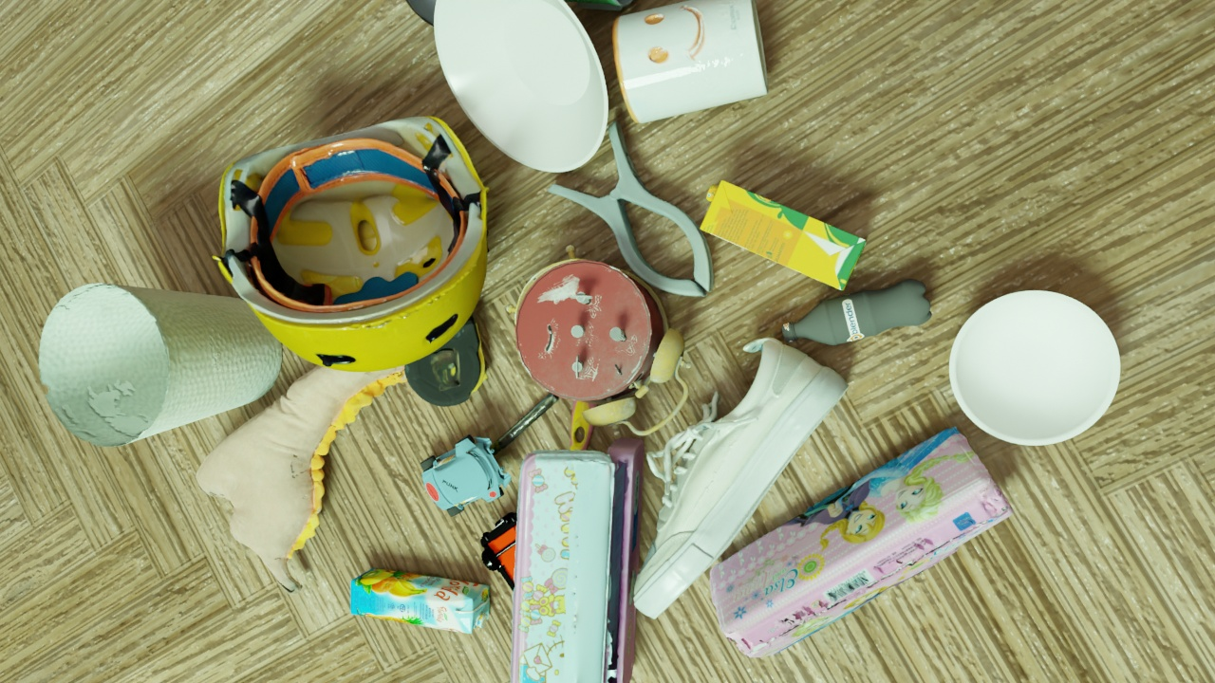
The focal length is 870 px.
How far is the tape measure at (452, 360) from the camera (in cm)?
75.8
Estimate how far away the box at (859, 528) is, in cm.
66.9
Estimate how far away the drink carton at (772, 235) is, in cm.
67.2
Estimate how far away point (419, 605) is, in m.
0.771
